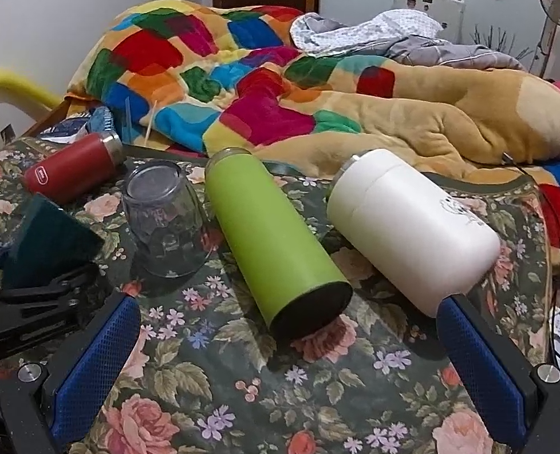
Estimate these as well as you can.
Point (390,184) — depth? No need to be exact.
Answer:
10 inches
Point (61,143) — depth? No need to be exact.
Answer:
26 inches
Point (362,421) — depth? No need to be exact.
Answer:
8 inches
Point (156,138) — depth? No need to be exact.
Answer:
24 inches
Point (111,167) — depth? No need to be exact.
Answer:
15 inches
